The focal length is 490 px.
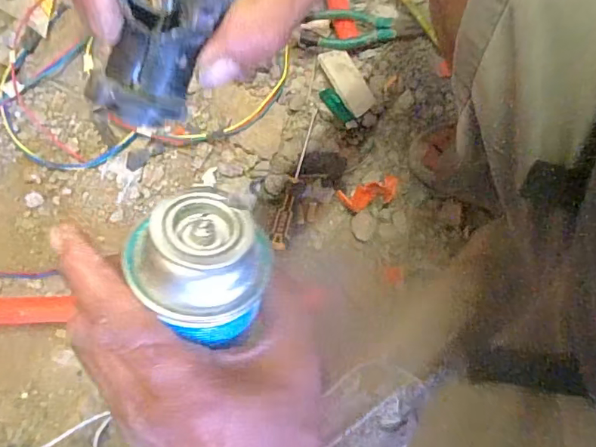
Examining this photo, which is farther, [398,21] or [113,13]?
[398,21]

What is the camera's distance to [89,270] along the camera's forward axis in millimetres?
197

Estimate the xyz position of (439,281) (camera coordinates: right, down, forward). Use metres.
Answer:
(0.192, 0.078, 0.666)

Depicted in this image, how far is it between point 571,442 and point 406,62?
58.7 centimetres

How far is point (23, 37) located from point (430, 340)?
76.0 cm

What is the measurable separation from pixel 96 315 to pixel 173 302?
30mm

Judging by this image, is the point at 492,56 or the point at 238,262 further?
the point at 492,56

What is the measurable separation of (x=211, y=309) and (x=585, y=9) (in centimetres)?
30.0

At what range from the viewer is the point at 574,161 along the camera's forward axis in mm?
377

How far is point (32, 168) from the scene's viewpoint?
0.722 meters

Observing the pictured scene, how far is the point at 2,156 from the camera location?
0.726 metres

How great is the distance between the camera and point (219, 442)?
211 mm

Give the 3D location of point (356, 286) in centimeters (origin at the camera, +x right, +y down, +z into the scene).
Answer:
(8.1, 8.7, 67.6)

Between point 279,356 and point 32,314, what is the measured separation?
0.508m

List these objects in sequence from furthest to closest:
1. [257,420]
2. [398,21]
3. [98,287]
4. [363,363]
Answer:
[398,21]
[363,363]
[257,420]
[98,287]

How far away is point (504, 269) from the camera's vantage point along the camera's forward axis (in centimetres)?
65.6

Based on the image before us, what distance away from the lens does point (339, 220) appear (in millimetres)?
716

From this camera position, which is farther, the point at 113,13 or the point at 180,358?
the point at 180,358

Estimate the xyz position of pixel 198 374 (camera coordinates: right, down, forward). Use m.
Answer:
(-0.042, 0.063, 0.205)

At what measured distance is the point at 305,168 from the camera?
0.742 metres

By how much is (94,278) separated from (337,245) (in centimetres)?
52.3

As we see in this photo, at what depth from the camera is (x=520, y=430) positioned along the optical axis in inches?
16.26

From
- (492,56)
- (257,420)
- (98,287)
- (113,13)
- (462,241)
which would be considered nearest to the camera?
(113,13)
